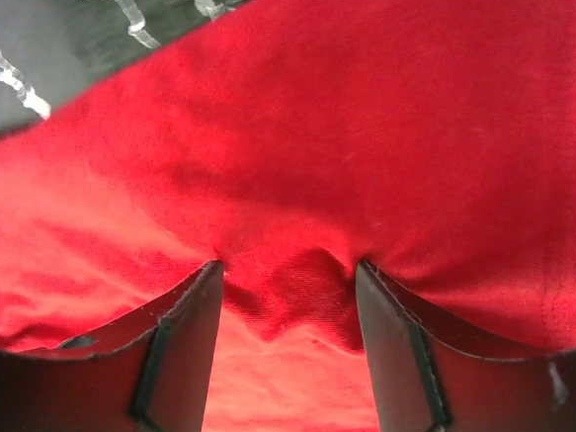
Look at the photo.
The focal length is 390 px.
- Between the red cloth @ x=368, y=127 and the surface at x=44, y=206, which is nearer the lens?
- The red cloth @ x=368, y=127.
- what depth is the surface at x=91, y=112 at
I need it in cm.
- 13.5 cm.
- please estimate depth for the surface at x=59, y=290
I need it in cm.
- 19.7 cm.
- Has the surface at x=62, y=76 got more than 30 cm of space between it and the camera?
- Nope.
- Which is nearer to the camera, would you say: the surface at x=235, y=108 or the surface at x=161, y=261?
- The surface at x=235, y=108.
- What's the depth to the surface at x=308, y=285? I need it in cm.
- 15.2 cm.
